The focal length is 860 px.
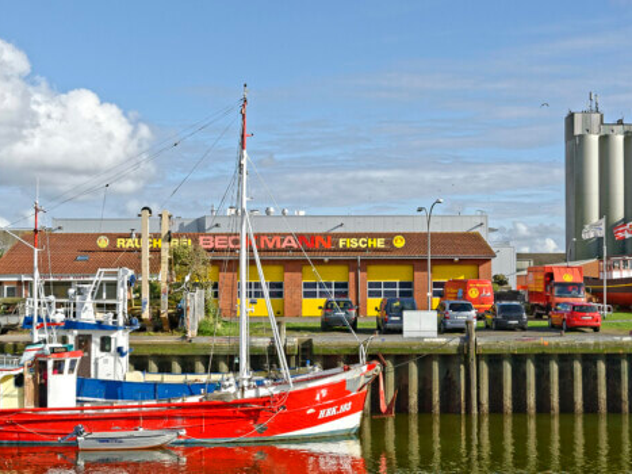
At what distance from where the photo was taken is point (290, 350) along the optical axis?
33954 mm

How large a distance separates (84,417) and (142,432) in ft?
6.92

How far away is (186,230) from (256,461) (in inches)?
1907

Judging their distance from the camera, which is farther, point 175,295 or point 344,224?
point 344,224

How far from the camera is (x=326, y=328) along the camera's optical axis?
4551 cm

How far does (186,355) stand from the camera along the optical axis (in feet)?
110

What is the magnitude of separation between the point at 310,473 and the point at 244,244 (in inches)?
315

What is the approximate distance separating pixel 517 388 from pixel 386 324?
9494 millimetres

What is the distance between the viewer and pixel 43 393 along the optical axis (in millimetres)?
29727

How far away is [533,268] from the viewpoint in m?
56.1

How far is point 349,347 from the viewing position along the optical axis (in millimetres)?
33872

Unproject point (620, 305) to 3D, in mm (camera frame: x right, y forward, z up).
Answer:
(20870, 60014, -4690)

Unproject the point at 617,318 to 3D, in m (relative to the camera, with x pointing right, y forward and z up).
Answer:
(17.53, 50.87, -4.76)

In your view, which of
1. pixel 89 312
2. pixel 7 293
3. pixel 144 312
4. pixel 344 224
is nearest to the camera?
pixel 89 312

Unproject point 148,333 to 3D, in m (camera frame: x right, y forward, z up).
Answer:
(-7.75, 39.71, -4.47)

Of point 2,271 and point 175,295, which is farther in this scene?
point 2,271

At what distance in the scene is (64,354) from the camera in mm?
29425

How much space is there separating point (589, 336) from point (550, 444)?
7.28 m

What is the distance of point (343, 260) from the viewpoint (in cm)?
6044

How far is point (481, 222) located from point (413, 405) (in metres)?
40.1

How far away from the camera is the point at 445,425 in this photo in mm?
31998

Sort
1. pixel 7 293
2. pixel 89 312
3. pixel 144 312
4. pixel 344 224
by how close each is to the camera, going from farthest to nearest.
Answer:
pixel 344 224
pixel 7 293
pixel 144 312
pixel 89 312

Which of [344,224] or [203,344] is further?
[344,224]
